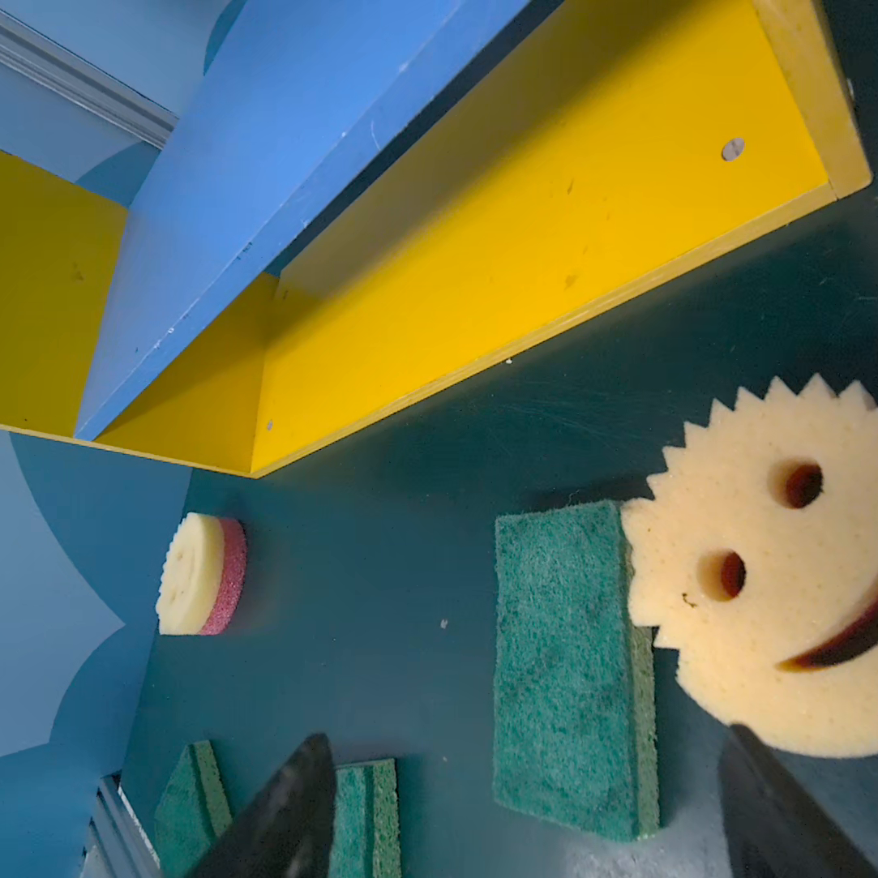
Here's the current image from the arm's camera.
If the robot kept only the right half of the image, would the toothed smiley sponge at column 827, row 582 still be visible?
yes
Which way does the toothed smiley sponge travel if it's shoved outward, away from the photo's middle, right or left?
right
